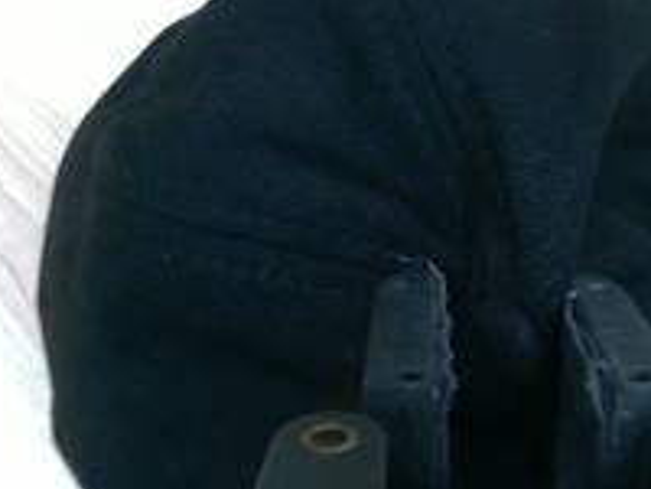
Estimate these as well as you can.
Q1. What is the true 3D distance from the point at x=196, y=285 to the point at x=512, y=79?
A1. about 5.7 centimetres

Q2. What's the distance from my viewpoint to the point at x=196, y=285?
A2. about 11.3 centimetres

Q3. what is distance of the point at x=242, y=53 to the camera
A3. about 11.3 centimetres

Q4. The point at x=255, y=418 — depth?
A4. about 12.2 centimetres

Q5. For this image, determine the depth of the point at x=333, y=76.
A5. about 10.9 centimetres

Q6. i need the depth for the point at x=512, y=79
A6. about 10.1 centimetres

Q7. Along the viewing direction, how far away is the point at x=174, y=233?
A7. about 11.2 centimetres

